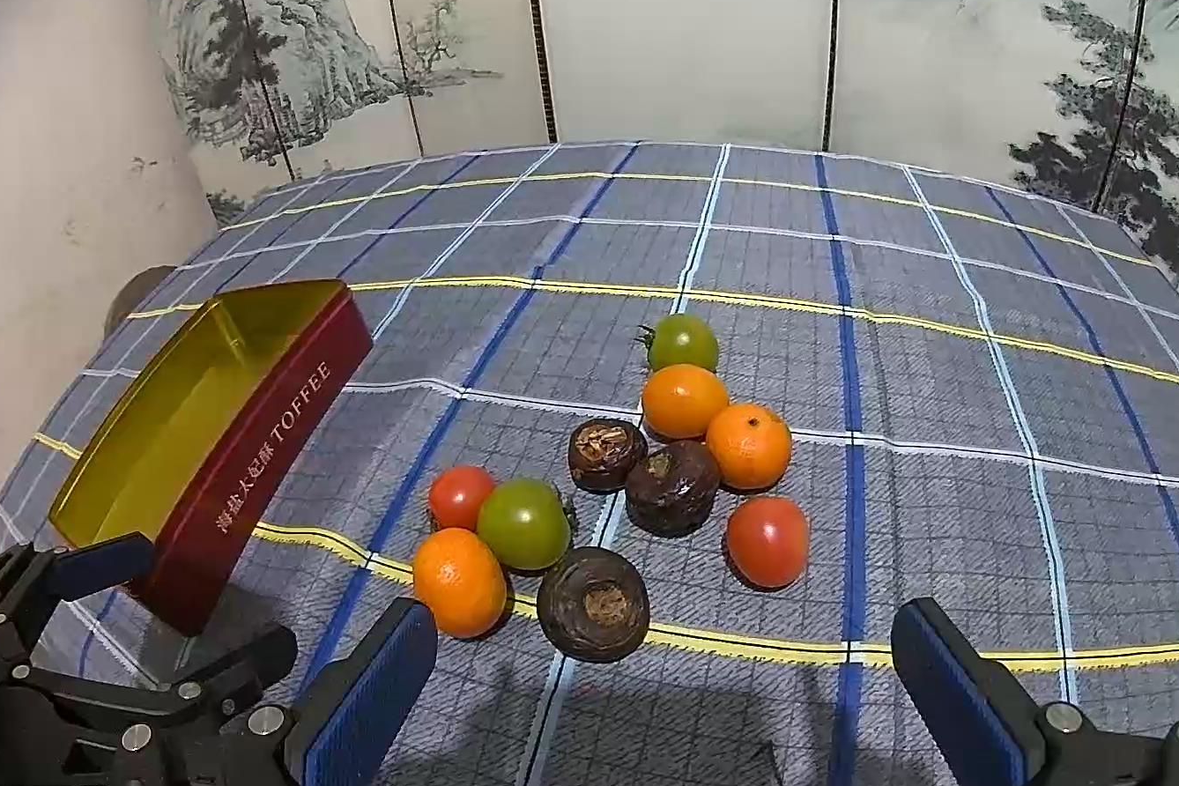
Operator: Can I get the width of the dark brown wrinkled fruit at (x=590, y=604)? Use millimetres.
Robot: 39 millimetres.
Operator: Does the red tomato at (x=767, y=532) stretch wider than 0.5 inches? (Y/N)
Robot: Y.
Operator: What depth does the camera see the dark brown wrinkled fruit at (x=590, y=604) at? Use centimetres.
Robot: 17.9 centimetres.
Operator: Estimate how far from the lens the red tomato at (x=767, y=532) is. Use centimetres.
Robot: 19.3 centimetres.
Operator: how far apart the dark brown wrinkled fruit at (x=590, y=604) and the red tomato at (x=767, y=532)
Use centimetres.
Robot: 6.8 centimetres.
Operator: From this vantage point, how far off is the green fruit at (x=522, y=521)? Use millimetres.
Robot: 195 millimetres.
